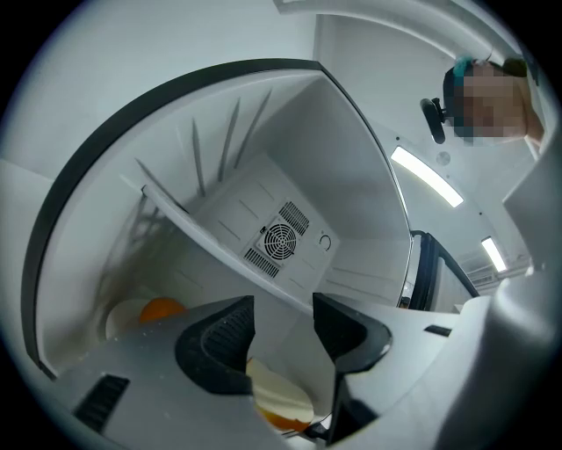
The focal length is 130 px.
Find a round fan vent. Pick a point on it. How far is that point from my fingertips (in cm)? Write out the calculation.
Where the fingertips would meet: pixel (291, 287), depth ≈ 11.0 cm
Round fan vent: pixel (279, 243), depth ≈ 28.6 cm
Forward = object depth - fingertip depth = 28.6 - 11.0 = 17.6 cm
Right of the fingertips ≈ -1.5 cm
Down from the fingertips ≈ -1.7 cm
Distance = sqrt(forward^2 + right^2 + down^2) = sqrt(17.6^2 + (-1.5)^2 + (-1.7)^2) = 17.7 cm
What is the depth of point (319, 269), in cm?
35.2
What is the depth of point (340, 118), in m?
0.153
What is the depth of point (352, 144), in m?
0.175
